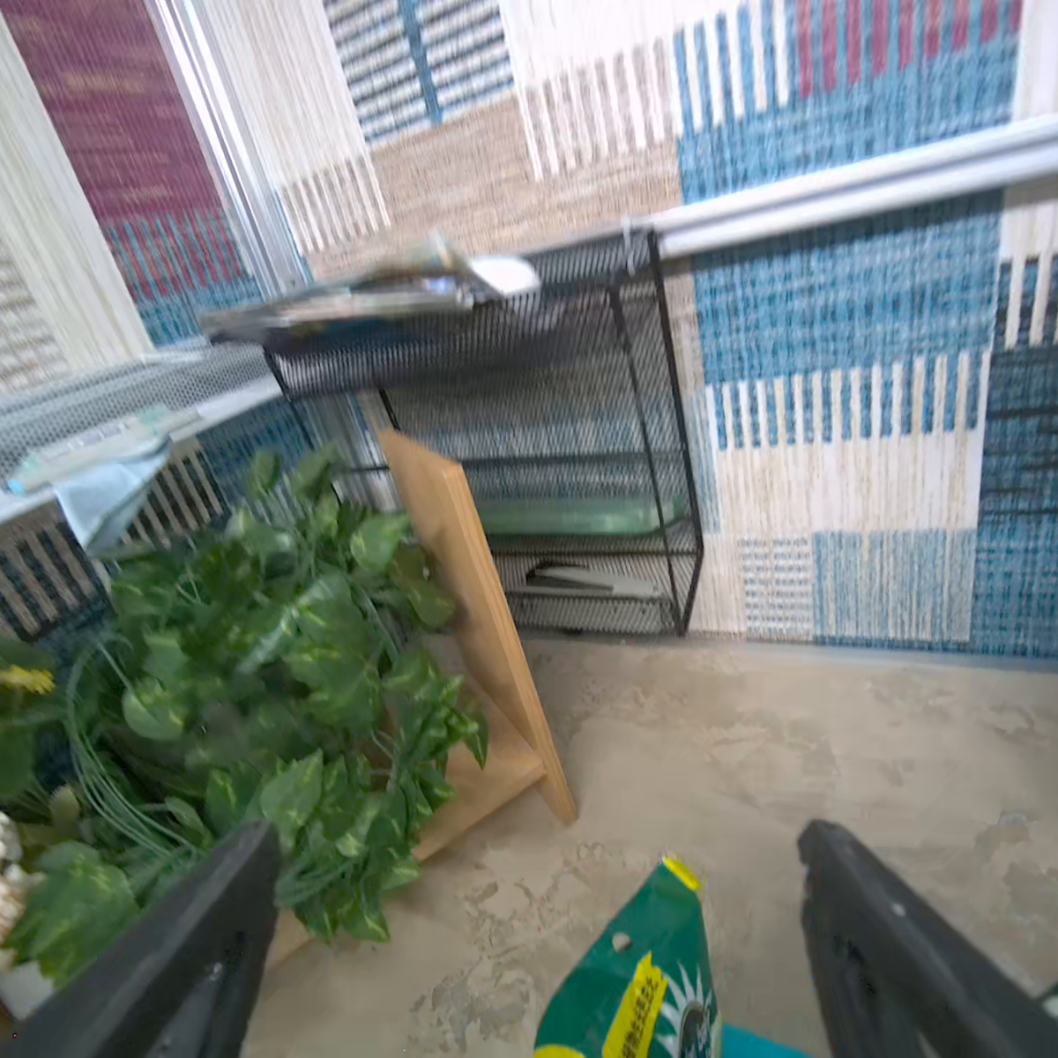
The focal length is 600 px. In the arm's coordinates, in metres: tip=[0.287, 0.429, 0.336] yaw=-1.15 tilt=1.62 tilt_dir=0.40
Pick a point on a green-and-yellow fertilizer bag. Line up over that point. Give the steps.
Green-and-yellow fertilizer bag: pixel (633, 1004)
Where the gripper would land: below the image
Gap right in the image ≈ -0.006 m
Gap up in the image ≈ 0.065 m
Image right, in the arm's axes = (cos(yaw), sin(yaw)) = (cos(-1.15), sin(-1.15)) = (0.408, -0.913)
Image up, in the arm's axes = (-sin(yaw), cos(yaw)) = (0.913, 0.408)
Move = gap right * image right + gap up * image up = -0.006 * (0.408, -0.913) + 0.065 * (0.913, 0.408) = (0.057, 0.032) m
Target = tip + move = (0.287, 0.429) + (0.057, 0.032) = (0.344, 0.461) m
Length of the move = sqrt(0.057^2 + 0.032^2) = 0.065 m
Lined up before the move (within 0.02 m)? 0.065 >= 0.02, so no
